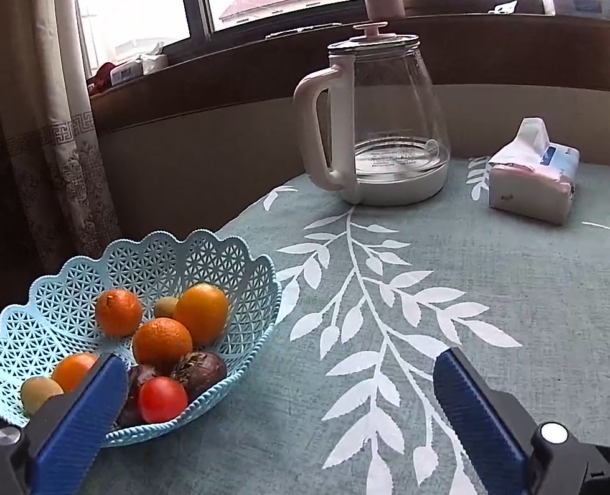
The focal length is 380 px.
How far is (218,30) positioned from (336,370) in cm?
85.4

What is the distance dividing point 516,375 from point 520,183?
22.8 centimetres

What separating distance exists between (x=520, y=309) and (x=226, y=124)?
661 mm

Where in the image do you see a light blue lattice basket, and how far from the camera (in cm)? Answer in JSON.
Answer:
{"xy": [185, 263], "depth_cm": 31.9}

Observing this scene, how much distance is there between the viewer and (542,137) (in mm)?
382

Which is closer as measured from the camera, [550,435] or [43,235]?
[550,435]

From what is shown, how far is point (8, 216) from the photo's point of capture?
103.3 cm

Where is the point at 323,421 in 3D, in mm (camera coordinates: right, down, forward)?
(12, 100, 203)

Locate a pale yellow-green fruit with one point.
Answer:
[40, 392]

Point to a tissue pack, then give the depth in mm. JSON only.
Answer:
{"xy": [533, 180], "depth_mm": 338}

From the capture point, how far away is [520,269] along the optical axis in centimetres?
28.2

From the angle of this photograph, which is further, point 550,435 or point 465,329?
point 465,329

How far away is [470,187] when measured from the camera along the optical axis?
438 mm

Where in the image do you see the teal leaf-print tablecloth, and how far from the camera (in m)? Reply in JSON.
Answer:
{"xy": [409, 487], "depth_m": 0.157}

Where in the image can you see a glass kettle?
(378,120)

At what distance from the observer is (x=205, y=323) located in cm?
25.6

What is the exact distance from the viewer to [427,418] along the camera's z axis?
0.632 ft

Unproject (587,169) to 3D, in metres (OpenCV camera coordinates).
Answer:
(0.401, -0.108, 0.423)

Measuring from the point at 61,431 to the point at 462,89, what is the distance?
64.4cm

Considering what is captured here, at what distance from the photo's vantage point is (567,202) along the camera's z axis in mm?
320

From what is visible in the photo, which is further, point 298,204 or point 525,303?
point 298,204

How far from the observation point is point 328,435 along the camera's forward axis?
0.638 ft
